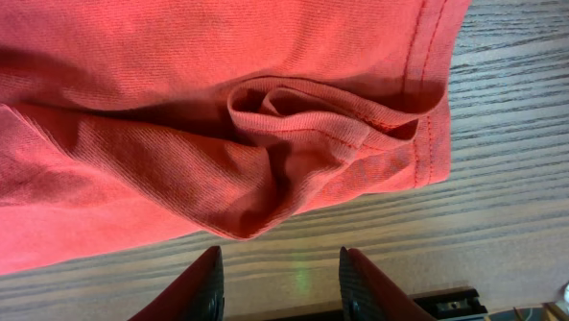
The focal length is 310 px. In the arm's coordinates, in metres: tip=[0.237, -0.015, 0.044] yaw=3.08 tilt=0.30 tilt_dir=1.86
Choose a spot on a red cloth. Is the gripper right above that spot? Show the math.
Red cloth: at (211, 103)
Where the gripper would land: (281, 195)
Offset right in the picture ≈ -0.024 m
Offset up in the picture ≈ 0.025 m
Picture right, in the arm's axes = (cos(yaw), sin(yaw)) = (cos(3.08), sin(3.08)) = (-0.998, 0.062)
Picture up, in the arm's axes = (-sin(yaw), cos(yaw)) = (-0.062, -0.998)
Move = offset right × picture right + offset up × picture up = -0.024 × (-0.998, 0.062) + 0.025 × (-0.062, -0.998) = (0.022, -0.026) m
Target = tip + move = (0.237, -0.015) + (0.022, -0.026) = (0.259, -0.041) m
Distance to move = √(0.022² + (-0.026)²) = 0.034 m
Lined up (within 0.02 m)? 0.034 ≥ 0.02, so no
